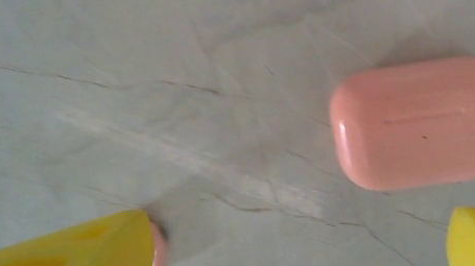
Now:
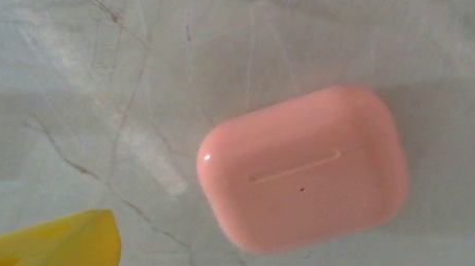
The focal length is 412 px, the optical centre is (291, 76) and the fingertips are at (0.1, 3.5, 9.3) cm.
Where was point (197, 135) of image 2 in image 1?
[320, 138]
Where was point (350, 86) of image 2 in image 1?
[408, 34]
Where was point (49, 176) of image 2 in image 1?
[238, 227]
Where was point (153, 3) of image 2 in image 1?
[235, 65]
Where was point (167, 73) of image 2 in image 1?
[272, 107]
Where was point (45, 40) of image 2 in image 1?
[181, 134]
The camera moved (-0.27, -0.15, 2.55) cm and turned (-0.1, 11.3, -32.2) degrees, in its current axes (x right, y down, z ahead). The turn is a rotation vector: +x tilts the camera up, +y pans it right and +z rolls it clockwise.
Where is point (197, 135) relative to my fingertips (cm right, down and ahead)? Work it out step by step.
In image 1: (320, 138)
Lens distortion: small
With the camera's turn undone = (320, 138) rotated by (0.1, -11.3, 32.2) degrees = (205, 122)
Shift in y = 122 − 135 = -13 px
Pixels from centre = 122 − 76 = 46 px
Depth = (focal length × move down − pixels from centre × move ahead) / shift = (412 × (-0.15) − 46 × 2.55) / (-13) = (-61.8 − 117.3) / (-13) = -179.1 / (-13) = 13.8 cm
Right of the camera = (x − centre x) × depth / focal length = (197 − 291) × 13.8 / 412 = -3.1 cm
Down from the camera = (y − centre y) × depth / focal length = (135 − 76) × 13.8 / 412 = 2.0 cm
From the fingertips = (right, down, depth) − fingertips = (-3.1, 2.0, 13.8) − (0.1, 3.5, 9.3) = (-3.2, -1.5, 4.5) cm
Between the fingers? no
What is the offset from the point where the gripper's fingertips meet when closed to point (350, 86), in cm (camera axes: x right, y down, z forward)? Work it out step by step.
In image 1: (408, 34)
Lens distortion: small
With the camera's turn undone = (408, 34) rotated by (0.1, -11.3, 32.2) degrees = (332, 79)
Shift in x = 332 − 350 = -18 px
Pixels from centre = 332 − 291 = 41 px
Depth = (focal length × move right − pixels from centre × move ahead) / shift = (412 × (-0.27) − 41 × 2.55) / (-18) = (-111.24 − 104.55) / (-18) = -215.79 / (-18) = 12.0 cm
Right of the camera = (x − centre x) × depth / focal length = (350 − 291) × 12.0 / 412 = 1.7 cm
Down from the camera = (y − centre y) × depth / focal length = (86 − 76) × 12.0 / 412 = 0.3 cm
From the fingertips = (right, down, depth) − fingertips = (1.7, 0.3, 12.0) − (0.1, 3.5, 9.3) = (1.6, -3.2, 2.7) cm
Between the fingers? no
